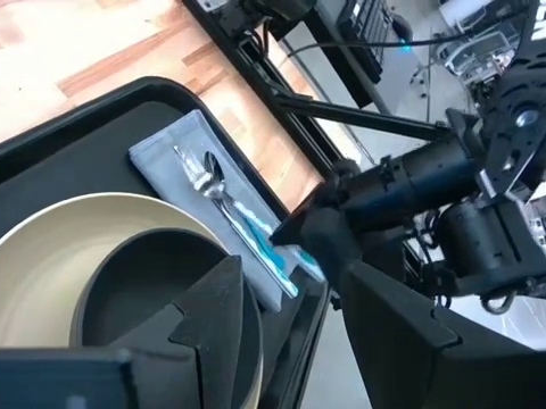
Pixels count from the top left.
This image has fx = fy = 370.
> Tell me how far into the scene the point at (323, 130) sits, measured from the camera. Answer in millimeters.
Around 687 millimeters
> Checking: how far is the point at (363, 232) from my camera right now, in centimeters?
Around 32.0 centimeters
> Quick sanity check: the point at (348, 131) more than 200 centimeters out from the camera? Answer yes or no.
No
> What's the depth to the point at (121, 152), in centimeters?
Around 38.4 centimeters
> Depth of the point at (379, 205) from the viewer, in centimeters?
Around 30.7 centimeters
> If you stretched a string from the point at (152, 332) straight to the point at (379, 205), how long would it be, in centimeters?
Around 26.8 centimeters
